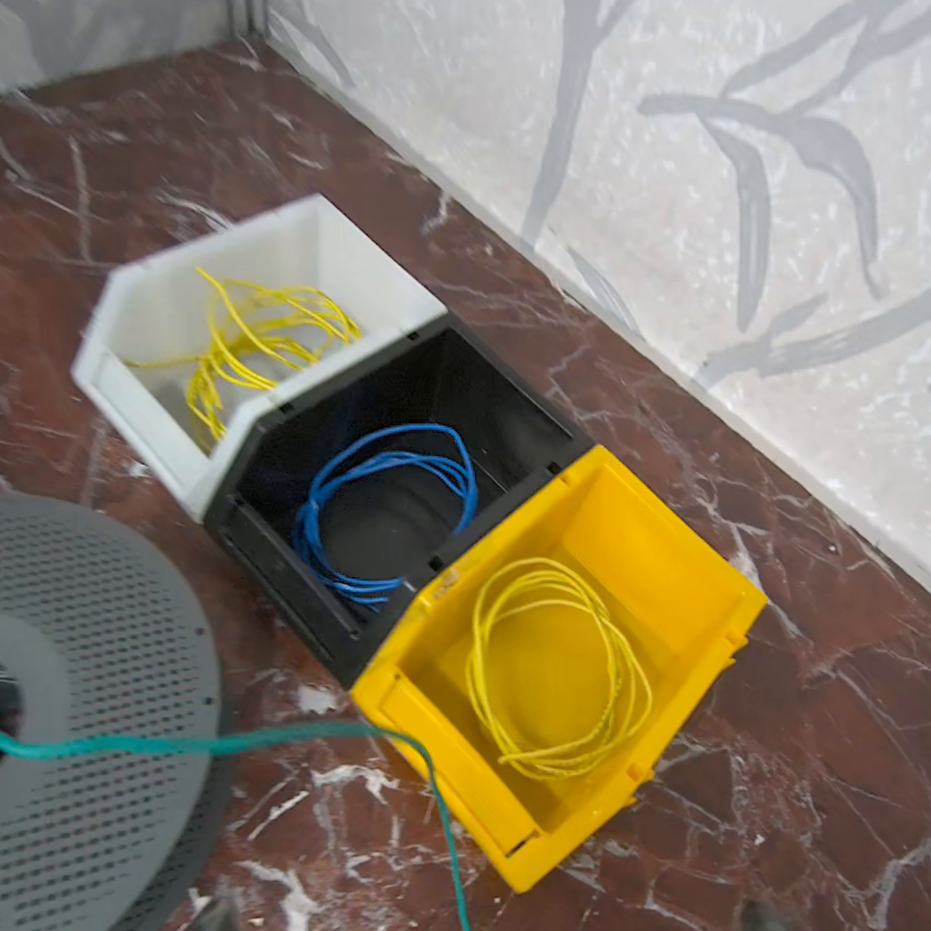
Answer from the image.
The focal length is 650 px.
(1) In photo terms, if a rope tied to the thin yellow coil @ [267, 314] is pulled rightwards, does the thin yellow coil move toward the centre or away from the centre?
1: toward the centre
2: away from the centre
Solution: 1: toward the centre
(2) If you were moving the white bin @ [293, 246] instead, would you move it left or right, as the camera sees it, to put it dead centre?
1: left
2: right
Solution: 2: right
